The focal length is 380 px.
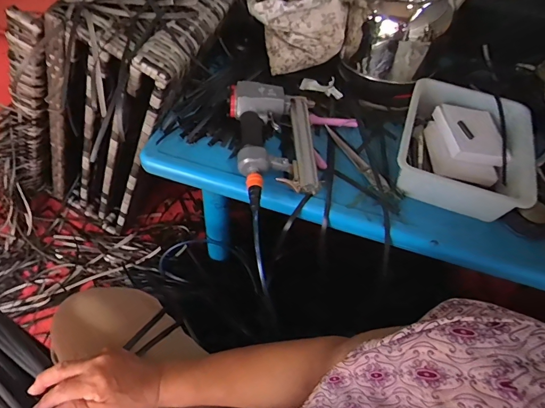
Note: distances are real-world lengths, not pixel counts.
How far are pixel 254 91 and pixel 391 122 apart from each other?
0.280 metres

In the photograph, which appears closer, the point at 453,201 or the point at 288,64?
the point at 453,201

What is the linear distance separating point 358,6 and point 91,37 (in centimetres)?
52.8

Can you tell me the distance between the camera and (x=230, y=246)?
0.958 m

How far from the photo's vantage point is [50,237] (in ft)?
3.579

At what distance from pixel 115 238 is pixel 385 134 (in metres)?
0.823

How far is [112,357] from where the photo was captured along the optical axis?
1.434ft

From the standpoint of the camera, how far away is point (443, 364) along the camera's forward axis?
0.757 feet

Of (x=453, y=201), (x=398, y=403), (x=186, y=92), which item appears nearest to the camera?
(x=398, y=403)

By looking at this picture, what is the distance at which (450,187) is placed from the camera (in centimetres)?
60.7

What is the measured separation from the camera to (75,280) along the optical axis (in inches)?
40.40

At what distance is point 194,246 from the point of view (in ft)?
3.474

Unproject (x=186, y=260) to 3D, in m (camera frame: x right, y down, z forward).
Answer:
(-0.240, 0.157, 1.038)

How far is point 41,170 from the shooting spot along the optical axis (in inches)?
41.00

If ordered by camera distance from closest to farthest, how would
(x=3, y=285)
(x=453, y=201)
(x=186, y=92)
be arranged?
(x=453, y=201) → (x=186, y=92) → (x=3, y=285)

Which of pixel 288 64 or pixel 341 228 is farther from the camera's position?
pixel 288 64

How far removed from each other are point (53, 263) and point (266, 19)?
868 mm

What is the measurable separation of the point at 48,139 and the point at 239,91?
0.565 meters

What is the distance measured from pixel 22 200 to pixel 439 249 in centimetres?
107.2

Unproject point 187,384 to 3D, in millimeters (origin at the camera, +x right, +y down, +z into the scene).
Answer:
(-105, 222, 460)

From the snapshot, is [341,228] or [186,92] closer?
[341,228]

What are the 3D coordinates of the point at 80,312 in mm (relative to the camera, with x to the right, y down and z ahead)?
(-276, 156, 526)

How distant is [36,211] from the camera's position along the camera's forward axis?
3.698 ft
